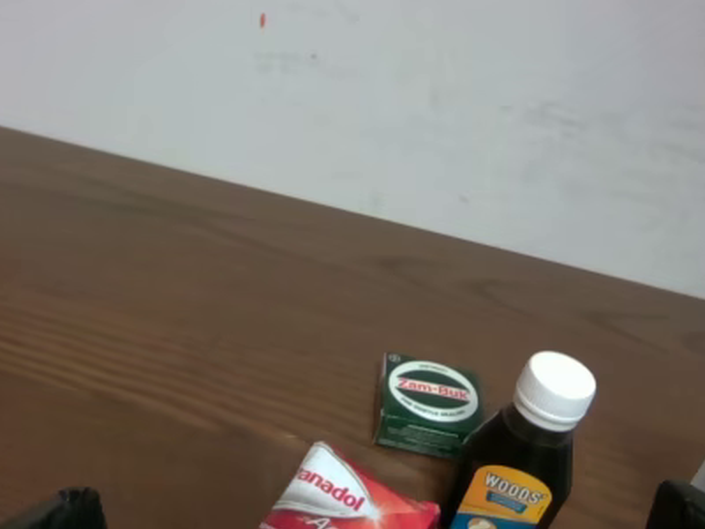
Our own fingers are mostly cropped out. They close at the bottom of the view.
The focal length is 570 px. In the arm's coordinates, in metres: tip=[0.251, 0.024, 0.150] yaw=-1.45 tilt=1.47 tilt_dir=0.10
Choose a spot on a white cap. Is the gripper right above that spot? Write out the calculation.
White cap: at (554, 399)
Spot straight below the gripper: below the image
Offset right in the image ≈ 0.092 m
Offset up in the image ≈ 0.114 m
Image right, in the arm's axes = (cos(yaw), sin(yaw)) = (cos(-1.45), sin(-1.45)) = (0.121, -0.993)
Image up, in the arm's axes = (-sin(yaw), cos(yaw)) = (0.993, 0.121)
Move = offset right × image right + offset up × image up = 0.092 × (0.121, -0.993) + 0.114 × (0.993, 0.121) = (0.124, -0.078) m
Goal = tip + move = (0.251, 0.024) + (0.124, -0.078) = (0.375, -0.054) m
Length of the move = √(0.124² + (-0.078)²) = 0.146 m
Lined up (within 0.02 m)? 0.146 ≥ 0.02, so no
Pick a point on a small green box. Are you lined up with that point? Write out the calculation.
Small green box: at (432, 413)
Spot straight below the gripper: below the image
Offset right in the image ≈ 0.072 m
Offset up in the image ≈ 0.188 m
Image right, in the arm's axes = (cos(yaw), sin(yaw)) = (cos(-1.45), sin(-1.45)) = (0.121, -0.993)
Image up, in the arm's axes = (-sin(yaw), cos(yaw)) = (0.993, 0.121)
Move = offset right × image right + offset up × image up = 0.072 × (0.121, -0.993) + 0.188 × (0.993, 0.121) = (0.195, -0.049) m
Goal = tip + move = (0.251, 0.024) + (0.195, -0.049) = (0.446, -0.025) m
Length of the move = √(0.195² + (-0.049)²) = 0.201 m
Lined up (within 0.02 m)? 0.201 ≥ 0.02, so no
